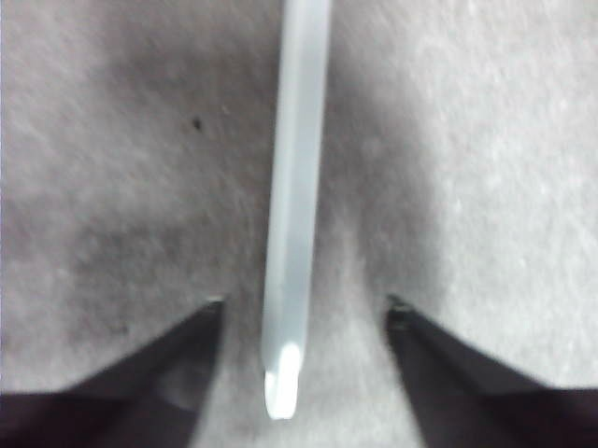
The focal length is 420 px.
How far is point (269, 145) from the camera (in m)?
0.154
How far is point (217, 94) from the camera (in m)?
0.152
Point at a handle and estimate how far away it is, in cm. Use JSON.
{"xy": [294, 205], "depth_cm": 15.0}
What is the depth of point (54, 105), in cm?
14.1
